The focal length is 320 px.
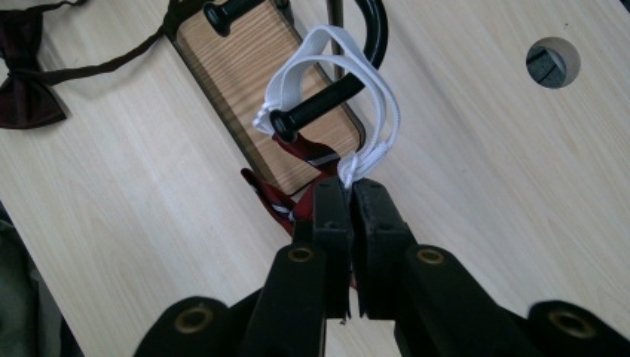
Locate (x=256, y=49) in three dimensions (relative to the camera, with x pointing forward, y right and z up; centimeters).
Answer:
(29.6, -5.3, 11.9)

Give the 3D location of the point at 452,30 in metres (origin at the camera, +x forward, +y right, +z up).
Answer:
(0.302, 0.131, 0.141)

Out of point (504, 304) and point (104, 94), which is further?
point (104, 94)

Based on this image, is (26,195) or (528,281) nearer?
(528,281)

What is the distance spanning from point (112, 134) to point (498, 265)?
0.38m

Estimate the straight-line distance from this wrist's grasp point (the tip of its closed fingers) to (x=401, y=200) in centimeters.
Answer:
19.9

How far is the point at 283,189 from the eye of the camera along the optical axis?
0.952 feet

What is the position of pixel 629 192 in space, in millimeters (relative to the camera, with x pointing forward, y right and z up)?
(289, 284, -12)

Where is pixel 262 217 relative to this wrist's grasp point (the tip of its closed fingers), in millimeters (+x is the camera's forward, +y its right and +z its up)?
(188, -57, -27)

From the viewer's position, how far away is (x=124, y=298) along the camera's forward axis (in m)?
0.30

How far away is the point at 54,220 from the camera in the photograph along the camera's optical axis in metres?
0.31

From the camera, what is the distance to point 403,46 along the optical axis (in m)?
0.30

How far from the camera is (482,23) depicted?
302 millimetres

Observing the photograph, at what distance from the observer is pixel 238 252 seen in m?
0.30

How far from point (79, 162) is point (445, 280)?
35.3 centimetres

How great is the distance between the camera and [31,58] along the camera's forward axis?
0.30 metres

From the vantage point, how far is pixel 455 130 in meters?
0.30

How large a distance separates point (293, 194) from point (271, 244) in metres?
0.05

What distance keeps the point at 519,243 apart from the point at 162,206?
1.085ft

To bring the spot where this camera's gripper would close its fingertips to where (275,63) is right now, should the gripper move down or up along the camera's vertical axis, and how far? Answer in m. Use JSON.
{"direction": "up", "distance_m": 0.115}

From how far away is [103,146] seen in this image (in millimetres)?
309

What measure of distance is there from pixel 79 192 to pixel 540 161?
433 millimetres

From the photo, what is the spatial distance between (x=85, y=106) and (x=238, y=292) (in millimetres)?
233

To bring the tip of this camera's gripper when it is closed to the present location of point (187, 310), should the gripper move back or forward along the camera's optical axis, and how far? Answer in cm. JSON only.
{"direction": "back", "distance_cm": 5.4}

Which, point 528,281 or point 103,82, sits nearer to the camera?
point 528,281
